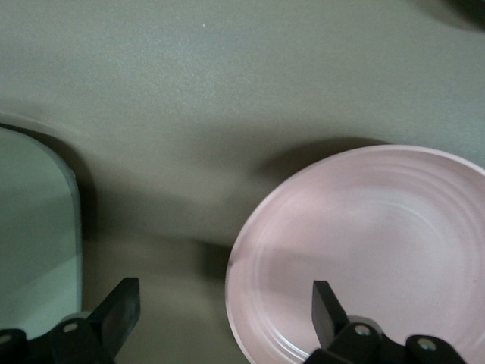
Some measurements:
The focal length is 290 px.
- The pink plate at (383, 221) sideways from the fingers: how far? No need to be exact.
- 10 cm to the right.
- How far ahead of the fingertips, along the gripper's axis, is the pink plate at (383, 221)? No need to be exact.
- Approx. 4 cm.
